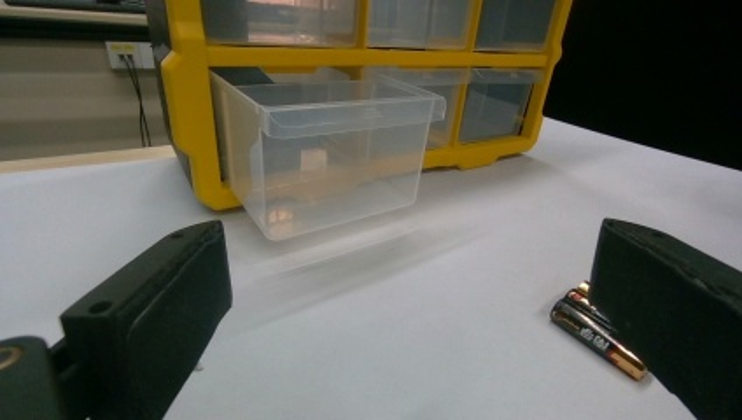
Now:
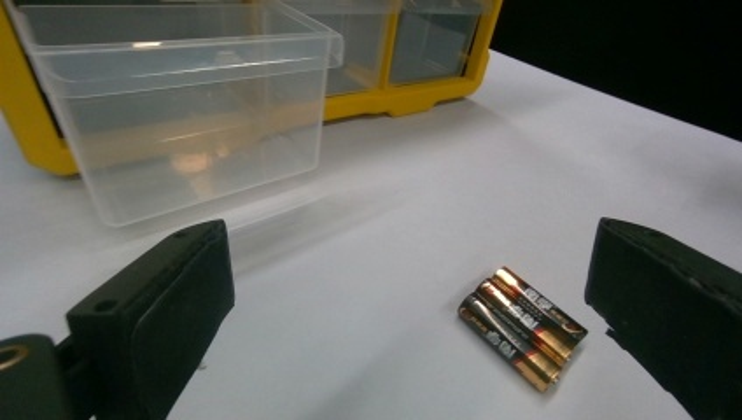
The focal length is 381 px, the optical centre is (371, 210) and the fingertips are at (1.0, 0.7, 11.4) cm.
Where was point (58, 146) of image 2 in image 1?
[220, 187]
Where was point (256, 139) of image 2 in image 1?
[355, 184]
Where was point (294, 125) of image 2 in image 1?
[394, 170]
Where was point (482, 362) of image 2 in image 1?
[577, 356]
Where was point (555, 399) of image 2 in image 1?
[652, 386]
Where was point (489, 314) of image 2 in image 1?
[580, 313]
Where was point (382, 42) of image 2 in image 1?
[453, 108]
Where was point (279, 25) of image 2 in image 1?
[385, 93]
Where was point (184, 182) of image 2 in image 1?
[303, 215]
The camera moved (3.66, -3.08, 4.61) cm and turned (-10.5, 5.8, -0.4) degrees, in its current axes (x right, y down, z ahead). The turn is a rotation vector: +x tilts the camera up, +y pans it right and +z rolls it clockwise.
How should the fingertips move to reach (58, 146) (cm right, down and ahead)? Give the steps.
In image 1: (220, 187)
Lens distortion: small
With the camera's turn undone = (220, 187) rotated by (10.5, -5.8, 0.4) degrees = (168, 111)
Shift in x = 168 - 58 = 110 px
Pixels from centre = 168 - 371 = -203 px
Depth = (focal length * move right - pixels from centre * move ahead) / shift = (381 * 3.66 - (-203) * 4.61) / 110 = (1394.46 - (-935.83)) / 110 = 2330.29 / 110 = 21.2 cm
Right of the camera: about -17.6 cm
Down from the camera: about -3.6 cm
Offset = (right, down, depth) - fingertips = (-17.6, -3.6, 21.2) - (1.0, 0.7, 11.4) = (-18.6, -4.3, 9.8) cm
Would the fingertips close on that exact spot? no
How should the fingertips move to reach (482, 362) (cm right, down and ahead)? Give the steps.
In image 1: (577, 356)
Lens distortion: small
With the camera's turn undone = (577, 356) rotated by (10.5, -5.8, 0.4) degrees = (520, 277)
Shift in y = 277 - 362 = -85 px
Pixels from centre = 277 - 210 = 67 px
Depth = (focal length * move down - pixels from centre * move ahead) / shift = (381 * (-3.08) - 67 * 4.61) / (-85) = (-1173.48 - 308.87) / (-85) = -1482.35 / (-85) = 17.4 cm
Right of the camera = (x - centre x) * depth / focal length = (482 - 371) * 17.4 / 381 = 5.1 cm
Down from the camera = (y - centre y) * depth / focal length = (362 - 210) * 17.4 / 381 = 6.9 cm
Offset = (right, down, depth) - fingertips = (5.1, 6.9, 17.4) - (1.0, 0.7, 11.4) = (4.1, 6.2, 6.0) cm
Would the fingertips close on that exact spot? no
